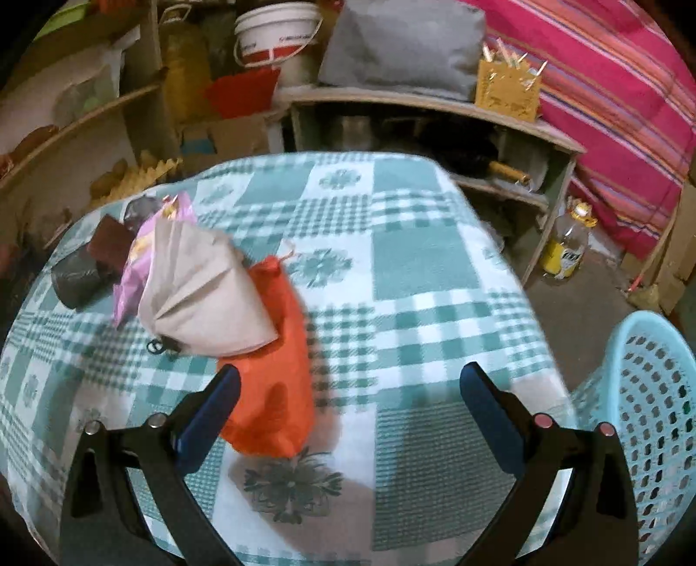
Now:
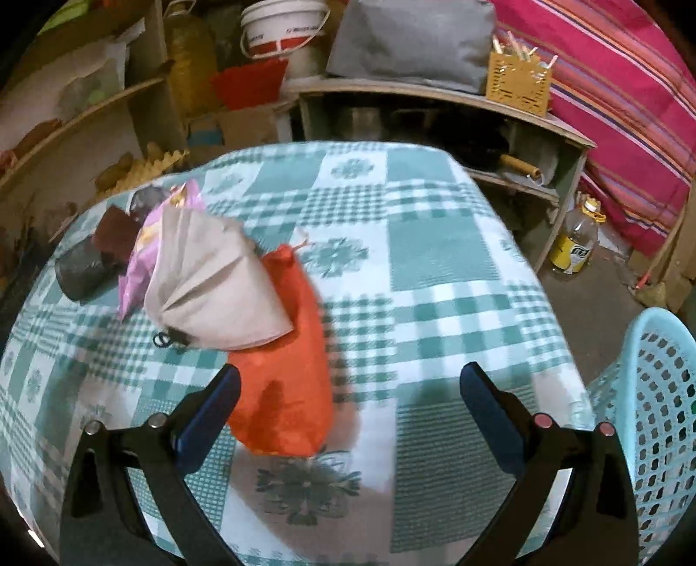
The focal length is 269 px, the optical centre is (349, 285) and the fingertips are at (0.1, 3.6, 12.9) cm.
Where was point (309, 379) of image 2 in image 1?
[293, 385]
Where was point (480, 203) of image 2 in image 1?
[464, 212]
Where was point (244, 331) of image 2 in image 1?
[232, 339]
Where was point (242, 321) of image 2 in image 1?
[230, 330]
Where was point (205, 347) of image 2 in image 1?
[196, 354]
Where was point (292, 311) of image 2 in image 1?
[278, 321]
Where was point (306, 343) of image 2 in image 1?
[290, 351]
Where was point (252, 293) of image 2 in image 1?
[240, 303]
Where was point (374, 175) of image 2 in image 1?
[361, 186]
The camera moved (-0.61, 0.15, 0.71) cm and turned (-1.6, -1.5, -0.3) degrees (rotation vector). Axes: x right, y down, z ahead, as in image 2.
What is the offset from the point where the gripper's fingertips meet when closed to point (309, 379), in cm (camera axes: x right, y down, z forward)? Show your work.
Same point in image 1: (293, 385)
Lens distortion: small
Corrected for the turn = (293, 385) rotated by (1.6, 1.5, 0.3) degrees = (300, 376)
Shift in x = 300 - 309 = -9 px, too small to triangulate
Estimated depth ≈ 12.5 cm
Right of the camera ≈ -2.0 cm
Down from the camera ≈ 4.6 cm
Offset = (right, down, depth) - fingertips = (-2.0, 4.6, 12.5) - (0.1, 3.6, 12.9) = (-2.1, 1.0, -0.4) cm
Would closing now pinch that exact spot? maybe
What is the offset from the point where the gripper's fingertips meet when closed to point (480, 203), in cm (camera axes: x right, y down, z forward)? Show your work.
Same point in image 1: (464, 212)
Lens distortion: too large to triangulate
Estimated depth ≈ 23.7 cm
Right of the camera ≈ 13.2 cm
Down from the camera ≈ -8.3 cm
Offset = (right, down, depth) - fingertips = (13.2, -8.3, 23.7) - (0.1, 3.6, 12.9) = (13.1, -11.9, 10.8) cm
Would closing now pinch that exact spot? no
